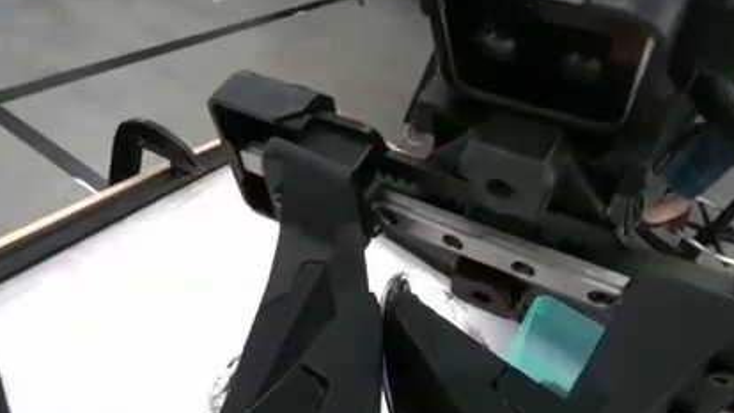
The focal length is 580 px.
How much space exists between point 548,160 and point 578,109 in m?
0.014

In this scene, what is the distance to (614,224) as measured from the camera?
146mm

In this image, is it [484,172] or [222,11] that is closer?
[484,172]

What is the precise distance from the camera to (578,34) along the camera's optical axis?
119 millimetres

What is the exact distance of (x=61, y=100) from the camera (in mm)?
2015

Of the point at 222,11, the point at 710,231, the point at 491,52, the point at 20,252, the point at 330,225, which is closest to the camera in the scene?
the point at 491,52

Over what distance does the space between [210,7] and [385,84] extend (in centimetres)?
102.6

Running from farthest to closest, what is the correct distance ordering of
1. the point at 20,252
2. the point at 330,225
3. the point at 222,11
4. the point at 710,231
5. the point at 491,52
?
the point at 222,11 → the point at 710,231 → the point at 20,252 → the point at 330,225 → the point at 491,52

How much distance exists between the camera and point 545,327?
0.558 metres

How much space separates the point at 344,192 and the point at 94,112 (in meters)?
2.148

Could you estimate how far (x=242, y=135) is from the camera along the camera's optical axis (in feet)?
0.553

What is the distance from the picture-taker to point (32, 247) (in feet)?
1.472

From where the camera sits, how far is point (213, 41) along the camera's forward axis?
108.18 inches

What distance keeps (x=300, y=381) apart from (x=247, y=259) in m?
0.481

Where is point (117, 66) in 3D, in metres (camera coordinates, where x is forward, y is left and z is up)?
(2.305, 1.025, 0.575)

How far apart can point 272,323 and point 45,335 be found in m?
0.349

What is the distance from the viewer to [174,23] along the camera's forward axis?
2761 mm

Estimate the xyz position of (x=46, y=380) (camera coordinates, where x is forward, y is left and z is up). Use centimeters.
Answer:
(38.1, 22.2, -12.1)

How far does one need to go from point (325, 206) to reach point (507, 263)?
0.050m

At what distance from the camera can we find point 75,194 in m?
1.684

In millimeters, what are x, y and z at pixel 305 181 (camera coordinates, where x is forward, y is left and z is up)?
(153, 17, 7)

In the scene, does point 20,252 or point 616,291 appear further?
point 20,252

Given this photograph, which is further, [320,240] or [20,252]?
[20,252]
